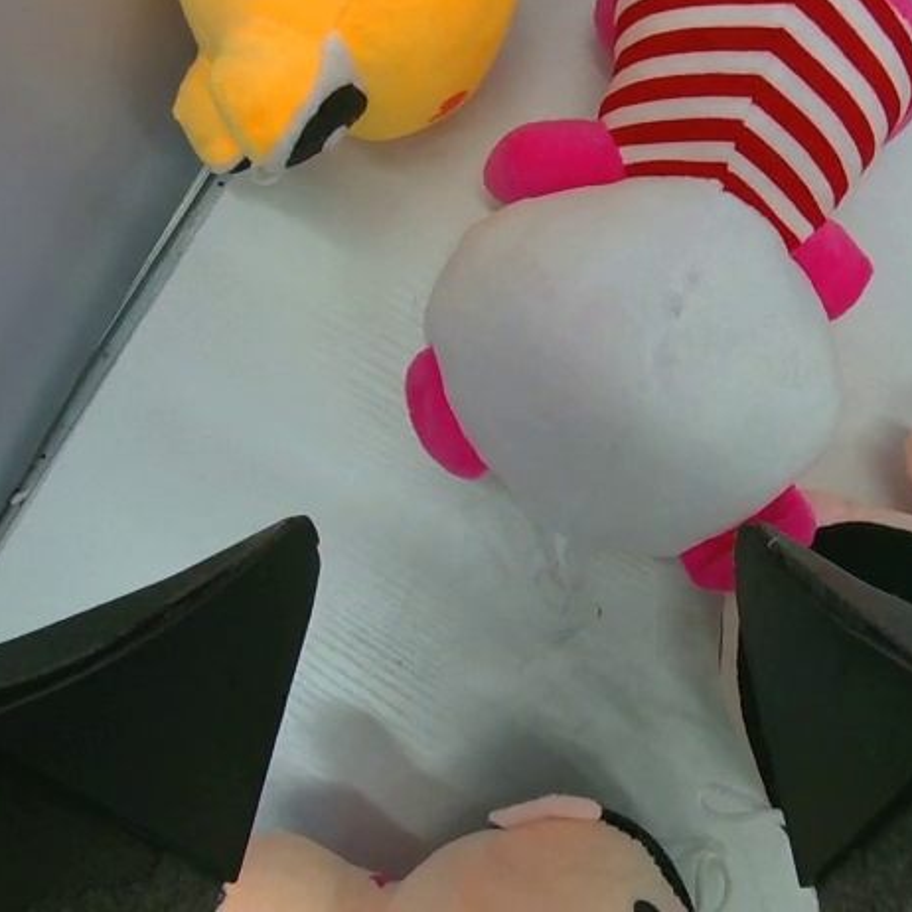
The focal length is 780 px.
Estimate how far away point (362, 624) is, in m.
0.278
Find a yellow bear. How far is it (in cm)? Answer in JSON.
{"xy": [318, 54], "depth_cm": 18.9}
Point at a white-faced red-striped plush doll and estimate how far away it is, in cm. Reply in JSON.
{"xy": [626, 360], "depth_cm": 19.5}
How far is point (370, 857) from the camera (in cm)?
27.8
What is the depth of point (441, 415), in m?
0.233
